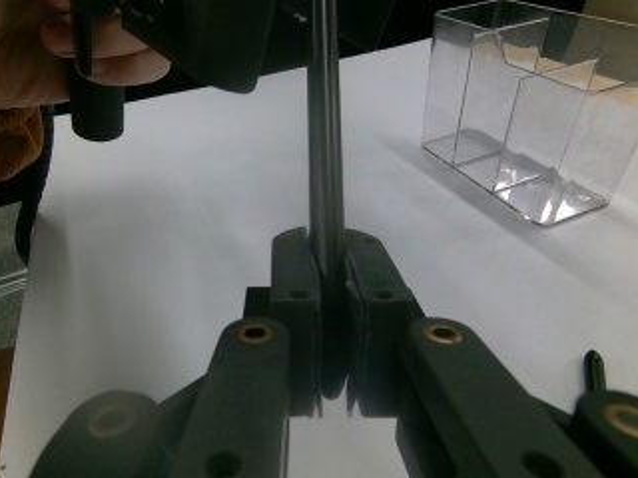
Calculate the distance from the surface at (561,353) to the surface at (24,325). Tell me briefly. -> About 27 cm, straight-line.
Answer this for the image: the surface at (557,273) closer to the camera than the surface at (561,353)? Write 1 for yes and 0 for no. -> 0
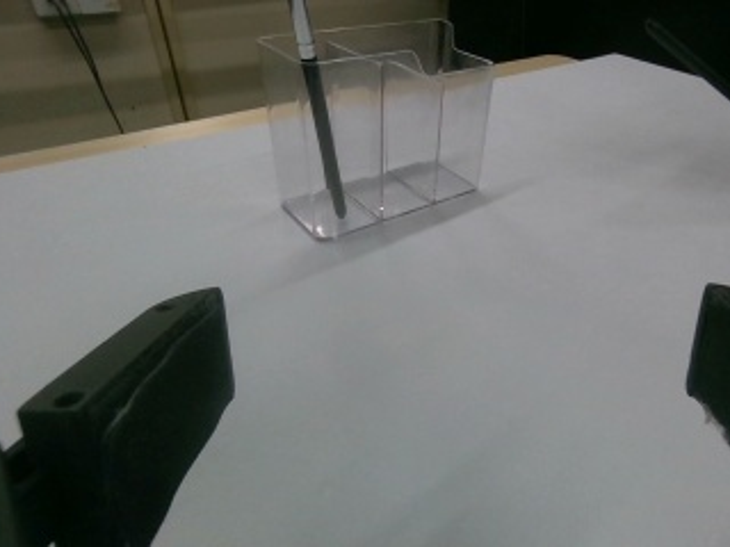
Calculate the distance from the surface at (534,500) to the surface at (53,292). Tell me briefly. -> About 25 cm, straight-line.
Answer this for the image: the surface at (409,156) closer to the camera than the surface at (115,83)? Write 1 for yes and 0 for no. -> 1
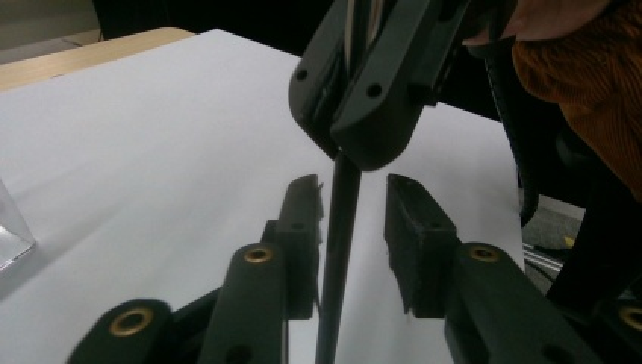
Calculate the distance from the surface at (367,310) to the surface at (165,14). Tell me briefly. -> About 145 cm, straight-line.
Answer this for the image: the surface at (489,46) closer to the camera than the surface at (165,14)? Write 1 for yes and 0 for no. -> 1
